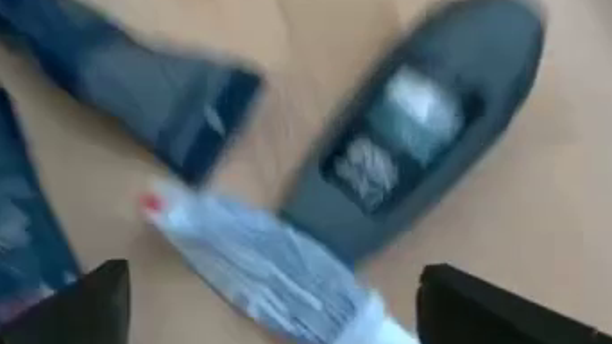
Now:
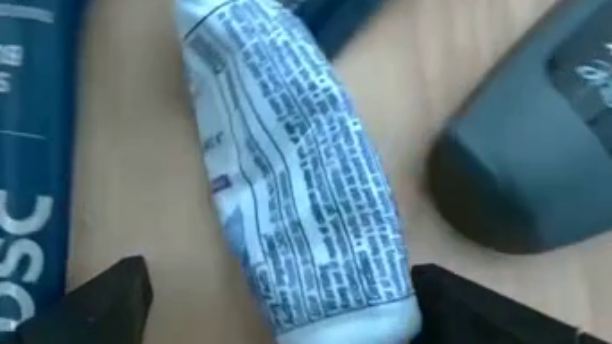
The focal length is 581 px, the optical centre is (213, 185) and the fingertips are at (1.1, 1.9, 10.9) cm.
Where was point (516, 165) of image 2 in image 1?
[316, 221]
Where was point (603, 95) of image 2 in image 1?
[351, 183]
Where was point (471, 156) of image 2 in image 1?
[294, 223]
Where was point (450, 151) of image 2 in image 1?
[283, 221]
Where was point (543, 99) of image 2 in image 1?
[323, 188]
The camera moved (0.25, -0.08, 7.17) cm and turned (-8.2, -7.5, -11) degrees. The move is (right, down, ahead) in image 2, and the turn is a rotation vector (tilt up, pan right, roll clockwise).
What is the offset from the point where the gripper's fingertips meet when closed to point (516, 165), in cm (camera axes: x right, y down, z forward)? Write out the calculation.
In image 1: (316, 221)
Lens distortion: small
Without the rotation = (316, 221) rotated by (8.2, 7.5, 11) degrees = (395, 165)
Parallax in x = 395 - 516 = -121 px
Pixels from centre = 395 - 213 = 182 px
Depth = (focal length · move right - pixels from centre · move ahead) / parallax = (581 · 0.25 - 182 · 7.17) / (-121) = (145.25 - 1304.94) / (-121) = -1159.69 / (-121) = 9.6 cm
Right of the camera = (x - centre x) · depth / focal length = (516 - 213) · 9.6 / 581 = 5.0 cm
Down from the camera = (y - centre y) · depth / focal length = (165 - 185) · 9.6 / 581 = -0.3 cm
Offset = (right, down, depth) - fingertips = (5.0, -0.3, 9.6) - (1.1, 1.9, 10.9) = (3.9, -2.2, -1.3) cm
Is that point where the fingertips would close? no
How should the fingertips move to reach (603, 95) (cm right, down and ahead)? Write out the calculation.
In image 1: (351, 183)
Lens distortion: small
Without the rotation = (351, 183) rotated by (8.2, 7.5, 11) degrees = (441, 133)
Parallax in x = 441 - 603 = -162 px
Pixels from centre = 441 - 213 = 228 px
Depth = (focal length · move right - pixels from centre · move ahead) / parallax = (581 · 0.25 - 228 · 7.17) / (-162) = (145.25 - 1634.76) / (-162) = -1489.51 / (-162) = 9.2 cm
Right of the camera = (x - centre x) · depth / focal length = (603 - 213) · 9.2 / 581 = 6.2 cm
Down from the camera = (y - centre y) · depth / focal length = (95 - 185) · 9.2 / 581 = -1.4 cm
Offset = (right, down, depth) - fingertips = (6.2, -1.4, 9.2) - (1.1, 1.9, 10.9) = (5.1, -3.3, -1.7) cm
Is that point where the fingertips would close? no
